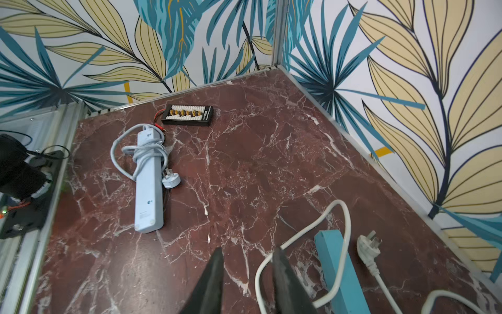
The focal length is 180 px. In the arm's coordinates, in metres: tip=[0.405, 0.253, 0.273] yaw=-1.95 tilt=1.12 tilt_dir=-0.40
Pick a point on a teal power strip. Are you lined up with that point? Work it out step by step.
Teal power strip: pixel (349, 301)
Spot straight below the gripper: (241, 285)
Gap right in the image ≈ 0.151 m
Gap up in the image ≈ -0.020 m
Image right, in the arm's axes = (cos(yaw), sin(yaw)) = (cos(-1.95), sin(-1.95)) = (-0.370, -0.929)
Image up, in the arm's axes = (-sin(yaw), cos(yaw)) = (0.929, -0.370)
Move = gap right * image right + gap up * image up = 0.151 * (-0.370, -0.929) + (-0.020) * (0.929, -0.370) = (-0.074, -0.133) m
New position = tip + move = (0.405, 0.253) + (-0.074, -0.133) = (0.331, 0.120) m
Distance to move = sqrt((-0.074)^2 + (-0.133)^2) = 0.152 m
Lined up (within 0.02 m)? 0.152 >= 0.02, so no
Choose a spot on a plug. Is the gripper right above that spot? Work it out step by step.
Plug: pixel (368, 243)
Spot straight below the gripper: (241, 285)
Gap right in the image ≈ 0.223 m
Gap up in the image ≈ 0.057 m
Image right, in the arm's axes = (cos(yaw), sin(yaw)) = (cos(-1.95), sin(-1.95)) = (-0.370, -0.929)
Image up, in the arm's axes = (-sin(yaw), cos(yaw)) = (0.929, -0.370)
Move = gap right * image right + gap up * image up = 0.223 * (-0.370, -0.929) + 0.057 * (0.929, -0.370) = (-0.030, -0.228) m
New position = tip + move = (0.405, 0.253) + (-0.030, -0.228) = (0.375, 0.025) m
Distance to move = sqrt((-0.030)^2 + (-0.228)^2) = 0.230 m
Lined up (within 0.02 m)? 0.230 >= 0.02, so no
